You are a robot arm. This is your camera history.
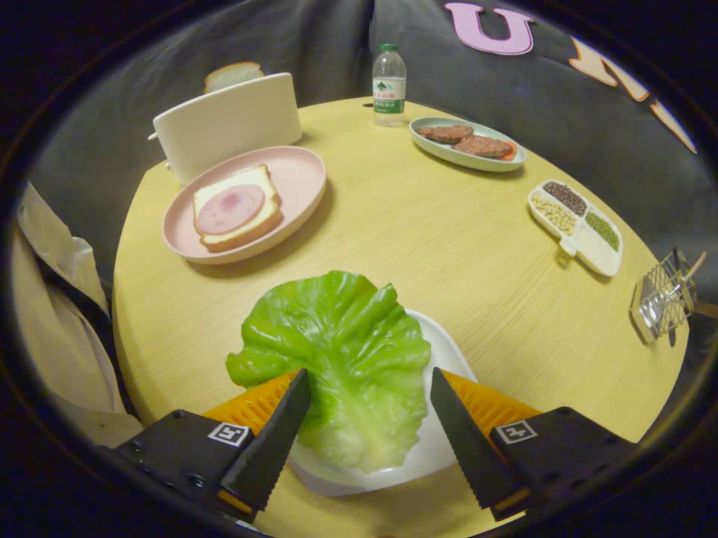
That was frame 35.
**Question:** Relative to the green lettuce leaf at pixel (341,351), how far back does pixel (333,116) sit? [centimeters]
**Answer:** 33.0

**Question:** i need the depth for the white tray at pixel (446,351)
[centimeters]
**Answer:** 16.4

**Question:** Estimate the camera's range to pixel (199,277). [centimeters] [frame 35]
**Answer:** 22.4

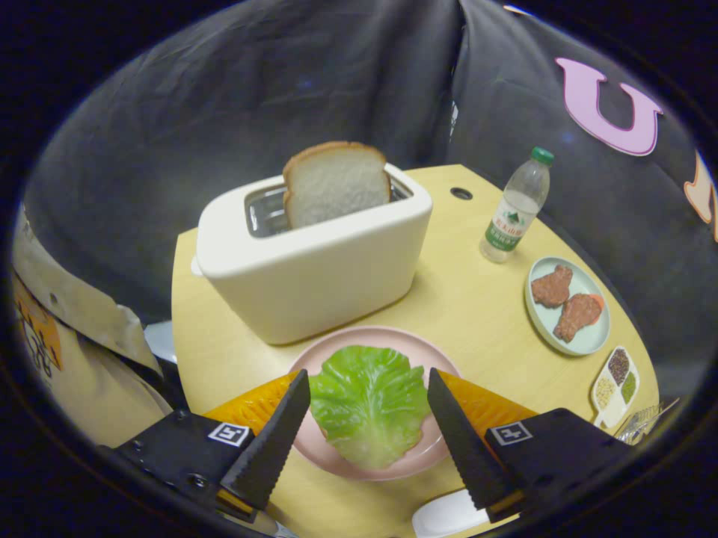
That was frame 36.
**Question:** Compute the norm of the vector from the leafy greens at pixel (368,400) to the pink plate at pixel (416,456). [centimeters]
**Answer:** 10.0

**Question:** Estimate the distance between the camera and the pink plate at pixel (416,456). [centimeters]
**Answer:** 17.9

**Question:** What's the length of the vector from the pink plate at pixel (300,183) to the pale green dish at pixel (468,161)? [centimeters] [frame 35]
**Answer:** 22.9

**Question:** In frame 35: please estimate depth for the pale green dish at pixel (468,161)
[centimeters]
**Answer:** 28.7

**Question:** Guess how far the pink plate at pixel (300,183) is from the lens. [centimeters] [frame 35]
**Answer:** 27.7

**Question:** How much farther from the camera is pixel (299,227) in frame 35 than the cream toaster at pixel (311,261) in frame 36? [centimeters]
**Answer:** 7.3

